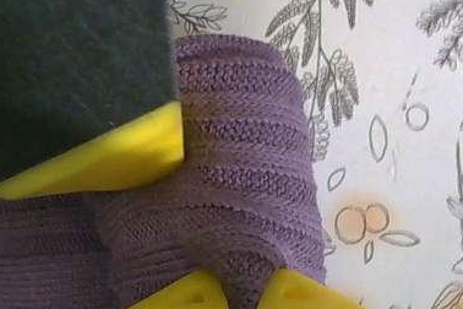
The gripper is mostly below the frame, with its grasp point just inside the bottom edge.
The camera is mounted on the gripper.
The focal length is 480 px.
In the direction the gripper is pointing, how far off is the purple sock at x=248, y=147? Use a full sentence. The purple sock at x=248, y=147 lies ahead of the gripper tips, along the gripper axis, by 1.8 cm.
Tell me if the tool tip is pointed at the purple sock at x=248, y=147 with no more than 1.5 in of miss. Yes
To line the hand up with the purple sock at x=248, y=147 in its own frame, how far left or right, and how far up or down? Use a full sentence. In the gripper's own frame, pointing the fingers straight at the purple sock at x=248, y=147 calls for a shift of 0.1 cm right and 2.4 cm up.
